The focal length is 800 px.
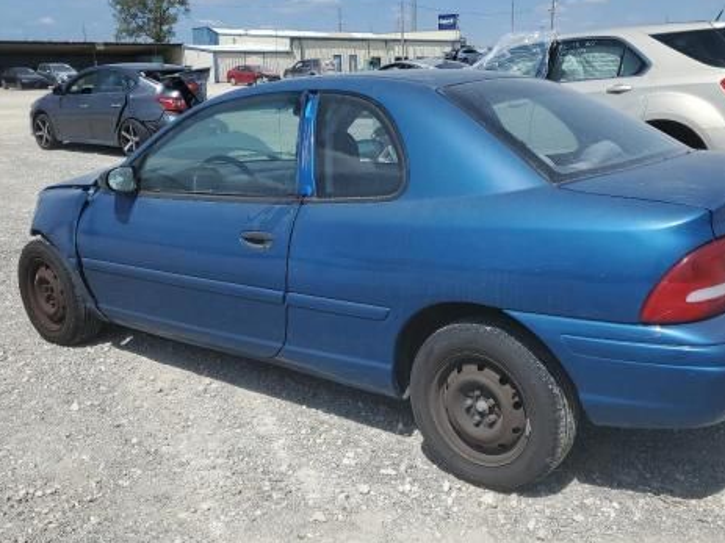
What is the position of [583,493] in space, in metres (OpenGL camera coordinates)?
(0.84, -0.85, -3.01)

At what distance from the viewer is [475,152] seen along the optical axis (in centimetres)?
296

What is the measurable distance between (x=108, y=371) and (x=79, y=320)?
405 millimetres

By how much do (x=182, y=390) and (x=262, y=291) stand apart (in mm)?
967

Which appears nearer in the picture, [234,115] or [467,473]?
[467,473]

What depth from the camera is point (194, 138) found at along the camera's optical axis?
4006 millimetres

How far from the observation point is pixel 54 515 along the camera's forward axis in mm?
3101

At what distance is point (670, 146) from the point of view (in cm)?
357

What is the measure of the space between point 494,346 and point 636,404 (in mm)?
527

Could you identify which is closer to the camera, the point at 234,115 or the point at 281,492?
the point at 281,492

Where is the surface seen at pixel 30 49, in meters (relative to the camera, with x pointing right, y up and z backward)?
(-24.55, 16.48, -61.21)

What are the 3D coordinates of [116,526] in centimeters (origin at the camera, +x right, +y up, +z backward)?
(-91, -94, -300)

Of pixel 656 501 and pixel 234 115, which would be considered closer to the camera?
pixel 656 501

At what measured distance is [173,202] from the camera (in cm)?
394

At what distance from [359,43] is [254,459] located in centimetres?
7768

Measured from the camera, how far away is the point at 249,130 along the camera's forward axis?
390 centimetres

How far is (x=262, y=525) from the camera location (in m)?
2.96

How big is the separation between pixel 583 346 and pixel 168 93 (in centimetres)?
1067

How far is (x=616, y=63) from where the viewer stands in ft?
24.0

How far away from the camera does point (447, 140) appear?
3.04m

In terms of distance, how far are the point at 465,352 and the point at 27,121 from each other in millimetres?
21330

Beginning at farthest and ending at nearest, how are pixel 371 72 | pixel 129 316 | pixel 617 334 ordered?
1. pixel 129 316
2. pixel 371 72
3. pixel 617 334

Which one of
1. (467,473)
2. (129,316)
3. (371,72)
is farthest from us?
(129,316)
